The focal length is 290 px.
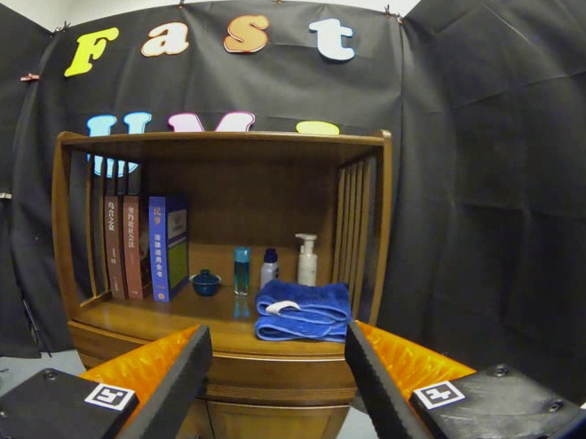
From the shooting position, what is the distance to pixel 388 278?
1.149 m

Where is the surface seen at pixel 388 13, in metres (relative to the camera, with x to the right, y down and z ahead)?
(0.523, -1.224, 1.088)

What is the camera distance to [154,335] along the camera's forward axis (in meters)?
0.444

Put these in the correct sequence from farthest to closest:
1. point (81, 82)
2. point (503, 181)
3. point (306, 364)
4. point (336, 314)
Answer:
1. point (81, 82)
2. point (503, 181)
3. point (336, 314)
4. point (306, 364)

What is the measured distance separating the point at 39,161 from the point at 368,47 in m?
1.690

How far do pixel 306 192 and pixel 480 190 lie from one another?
22.12 inches

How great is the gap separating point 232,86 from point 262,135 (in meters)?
0.838

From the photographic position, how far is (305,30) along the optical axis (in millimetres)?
1065

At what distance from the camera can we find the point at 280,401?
42.8 cm

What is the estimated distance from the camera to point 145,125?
3.396ft

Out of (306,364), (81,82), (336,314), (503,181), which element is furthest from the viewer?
(81,82)

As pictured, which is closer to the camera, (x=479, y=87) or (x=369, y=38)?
(x=479, y=87)

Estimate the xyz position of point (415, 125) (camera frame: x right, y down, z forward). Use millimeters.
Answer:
(527, -450, 1099)

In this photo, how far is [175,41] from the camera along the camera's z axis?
1020 millimetres

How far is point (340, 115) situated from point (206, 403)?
117.2cm

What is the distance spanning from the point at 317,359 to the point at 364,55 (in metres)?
1.330

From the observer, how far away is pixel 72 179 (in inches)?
39.52

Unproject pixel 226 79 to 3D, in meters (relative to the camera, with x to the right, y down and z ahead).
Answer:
(-0.269, -0.663, 1.049)

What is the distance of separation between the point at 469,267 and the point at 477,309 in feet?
0.539

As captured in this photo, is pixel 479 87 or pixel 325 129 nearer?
pixel 479 87

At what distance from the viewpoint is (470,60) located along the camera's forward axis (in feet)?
2.416

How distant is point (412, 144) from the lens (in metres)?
1.119

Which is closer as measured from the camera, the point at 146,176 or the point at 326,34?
the point at 146,176
